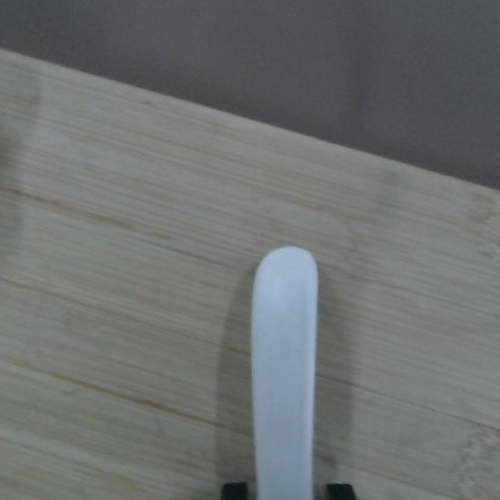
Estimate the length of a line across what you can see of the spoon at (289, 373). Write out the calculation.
Actual size ≈ 1.7 cm
Opposite edges: (252, 373), (315, 374)
Size in pixels = √((315 − 252)² + (374 − 373)²) = 63 px
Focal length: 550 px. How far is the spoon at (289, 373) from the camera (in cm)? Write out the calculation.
Distance = focal length × actual size ÷ size in pixels = 550 × 1.7 ÷ 63 = 14.8 cm
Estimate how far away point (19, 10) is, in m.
0.169
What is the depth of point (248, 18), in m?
0.168
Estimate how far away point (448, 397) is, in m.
0.158
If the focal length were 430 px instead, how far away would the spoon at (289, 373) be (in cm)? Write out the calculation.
Distance = focal length × actual size ÷ size in pixels = 430 × 1.7 ÷ 63 = 11.6 cm
